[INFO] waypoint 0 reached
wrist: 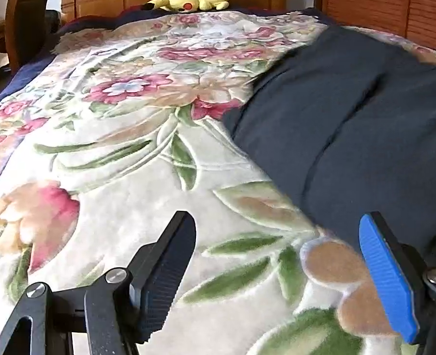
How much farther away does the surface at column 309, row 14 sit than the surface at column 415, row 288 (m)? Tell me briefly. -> 1.33 m, approximately.
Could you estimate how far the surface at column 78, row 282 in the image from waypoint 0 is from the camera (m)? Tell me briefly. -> It's 0.23 m away.
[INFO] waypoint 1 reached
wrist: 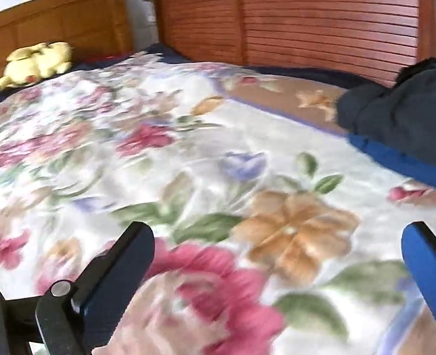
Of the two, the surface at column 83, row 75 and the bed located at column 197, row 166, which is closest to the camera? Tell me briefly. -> Should be the bed located at column 197, row 166.
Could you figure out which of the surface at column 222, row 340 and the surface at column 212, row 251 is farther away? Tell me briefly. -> The more distant is the surface at column 212, row 251.
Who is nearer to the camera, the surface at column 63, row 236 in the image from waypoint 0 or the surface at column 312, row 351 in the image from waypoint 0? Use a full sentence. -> The surface at column 312, row 351 in the image from waypoint 0 sits closer.
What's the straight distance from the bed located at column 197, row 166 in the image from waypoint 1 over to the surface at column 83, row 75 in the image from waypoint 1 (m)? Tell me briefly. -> approx 1.09 m
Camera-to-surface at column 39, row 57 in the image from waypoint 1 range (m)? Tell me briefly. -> That's 1.23 m.
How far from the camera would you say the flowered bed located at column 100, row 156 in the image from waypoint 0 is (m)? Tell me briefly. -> 0.39 m or so.
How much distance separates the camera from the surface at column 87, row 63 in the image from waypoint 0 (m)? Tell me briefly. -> 0.83 m.
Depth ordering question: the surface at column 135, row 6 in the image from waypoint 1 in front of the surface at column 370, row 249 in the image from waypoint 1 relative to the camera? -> No
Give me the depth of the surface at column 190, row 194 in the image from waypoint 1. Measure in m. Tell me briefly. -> 0.45 m.
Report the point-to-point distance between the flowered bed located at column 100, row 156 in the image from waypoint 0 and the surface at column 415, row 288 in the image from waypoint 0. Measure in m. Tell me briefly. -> Around 0.39 m.
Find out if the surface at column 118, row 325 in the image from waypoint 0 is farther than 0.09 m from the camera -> No
